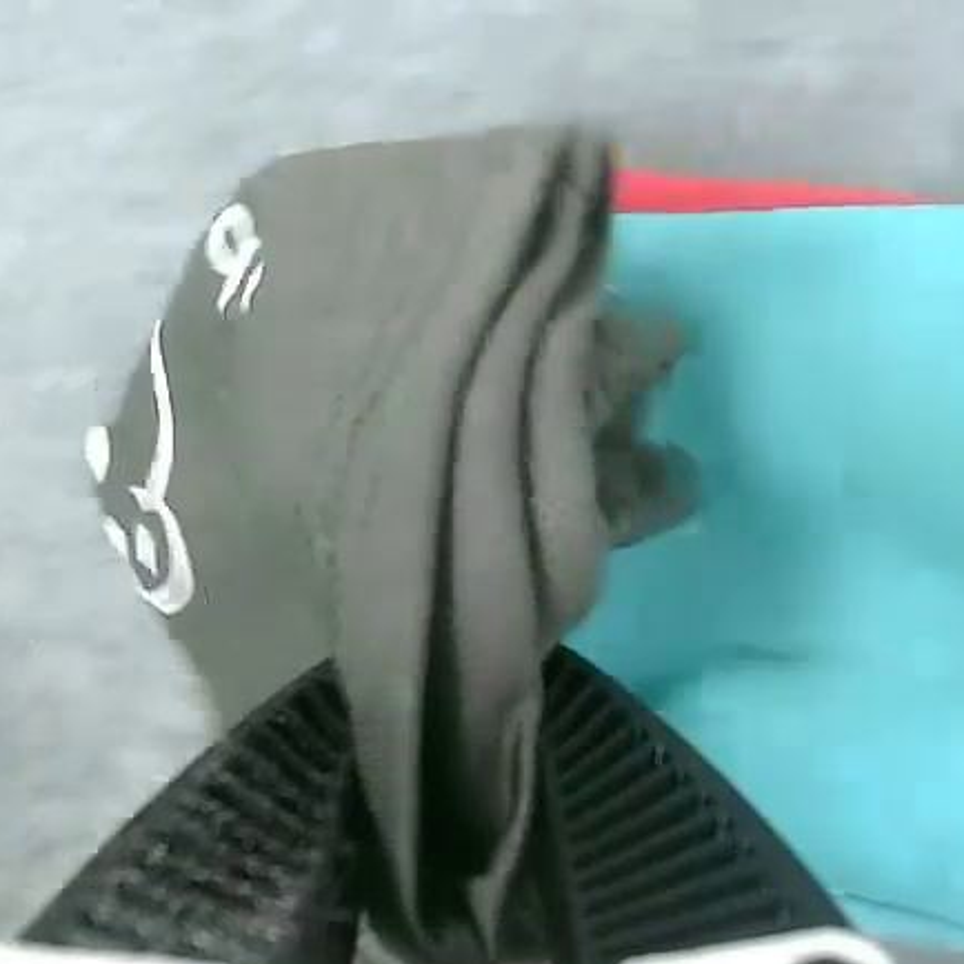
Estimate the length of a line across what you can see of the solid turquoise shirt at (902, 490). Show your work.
True size ≈ 14.1 cm
Opposite edges: (902, 207), (902, 936)
Size in pixels = 936 - 207 = 729 px
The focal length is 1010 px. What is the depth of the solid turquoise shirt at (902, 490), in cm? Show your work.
Distance = focal length · true size / size in pixels = 1010 · 14.1 / 729 = 19.5 cm
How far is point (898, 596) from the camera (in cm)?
20.2
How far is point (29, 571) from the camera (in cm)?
25.9
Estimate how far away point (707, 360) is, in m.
0.216
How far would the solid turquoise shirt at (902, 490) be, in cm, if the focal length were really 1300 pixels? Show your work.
Distance = focal length · true size / size in pixels = 1300 · 14.1 / 729 = 25.1 cm
